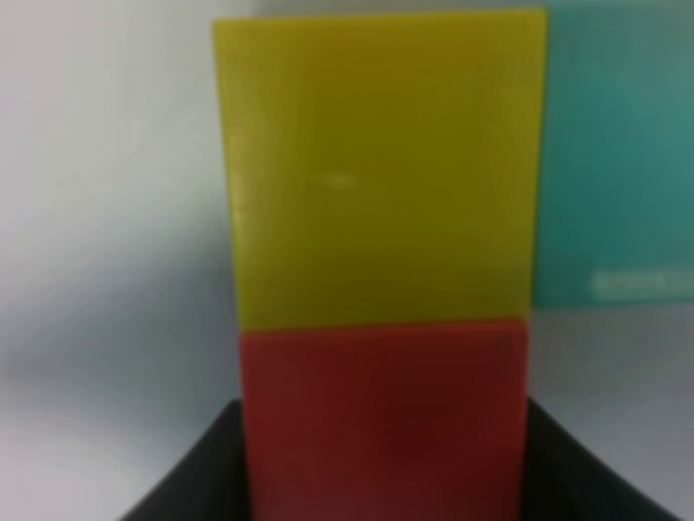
depth reading for the red block at <380, 424>: 10cm
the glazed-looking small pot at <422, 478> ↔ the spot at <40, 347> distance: not in frame
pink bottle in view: no
line length the yellow block at <380, 175> to the spot at <332, 36>: 2cm
